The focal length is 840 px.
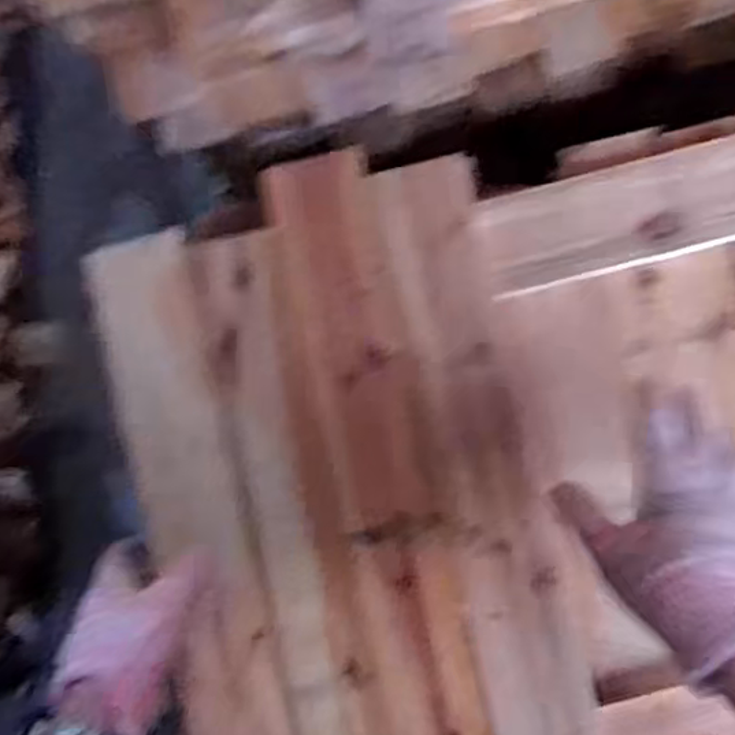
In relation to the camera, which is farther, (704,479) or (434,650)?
(434,650)

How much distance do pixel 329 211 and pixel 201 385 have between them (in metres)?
0.16

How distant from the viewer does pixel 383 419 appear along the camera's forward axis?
0.61 m

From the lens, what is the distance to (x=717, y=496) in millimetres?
482

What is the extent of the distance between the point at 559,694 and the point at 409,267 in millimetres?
321

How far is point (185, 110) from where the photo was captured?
73.2cm

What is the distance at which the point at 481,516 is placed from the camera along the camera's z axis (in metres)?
0.59

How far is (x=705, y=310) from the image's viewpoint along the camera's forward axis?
61.4 centimetres

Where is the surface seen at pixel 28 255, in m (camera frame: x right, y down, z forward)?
(-0.574, -0.182, 1.557)

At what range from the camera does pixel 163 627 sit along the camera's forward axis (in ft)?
1.74

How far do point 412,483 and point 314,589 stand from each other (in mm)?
104

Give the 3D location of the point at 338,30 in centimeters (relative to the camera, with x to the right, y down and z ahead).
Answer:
(-1.6, -23.3, 63.0)

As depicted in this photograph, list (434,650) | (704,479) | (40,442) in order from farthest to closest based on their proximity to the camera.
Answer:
(40,442), (434,650), (704,479)

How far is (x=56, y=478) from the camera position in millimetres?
1530

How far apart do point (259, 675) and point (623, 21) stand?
0.58m

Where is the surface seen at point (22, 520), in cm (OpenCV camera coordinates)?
(-57.7, 26.8, 148.0)

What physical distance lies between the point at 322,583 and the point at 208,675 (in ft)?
0.35

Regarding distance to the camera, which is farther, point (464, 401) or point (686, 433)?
point (464, 401)

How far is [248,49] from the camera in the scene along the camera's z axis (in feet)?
2.06

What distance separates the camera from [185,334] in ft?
2.08

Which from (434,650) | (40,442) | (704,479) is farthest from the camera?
(40,442)

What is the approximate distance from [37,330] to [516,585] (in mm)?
1200
